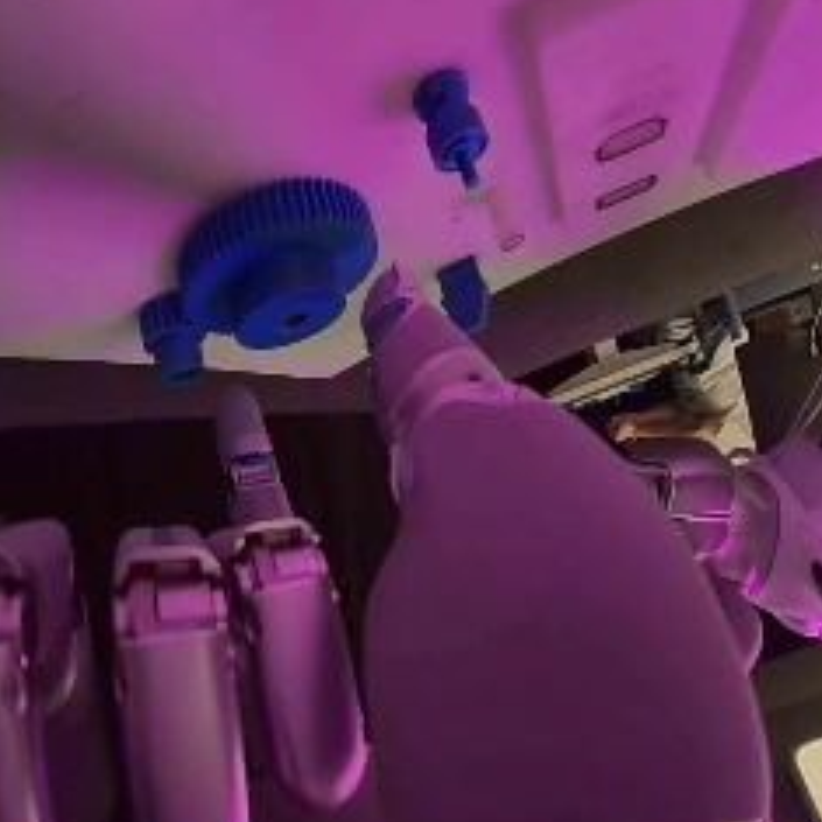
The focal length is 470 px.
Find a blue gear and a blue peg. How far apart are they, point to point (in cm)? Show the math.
Blue gear: at (274, 271), depth: about 12.2 cm
Blue peg: at (456, 117), depth: about 9.2 cm
Difference across the image: about 4.9 cm
Depth difference = 12.2 - 9.2 = 3.0 cm
Straight-line distance = sqrt(difference across the image^2 + depth difference^2) = sqrt(4.9^2 + 3.0^2) = 5.7 cm
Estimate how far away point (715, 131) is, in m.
0.123
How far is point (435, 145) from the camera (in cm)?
9.5
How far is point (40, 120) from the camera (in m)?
0.063
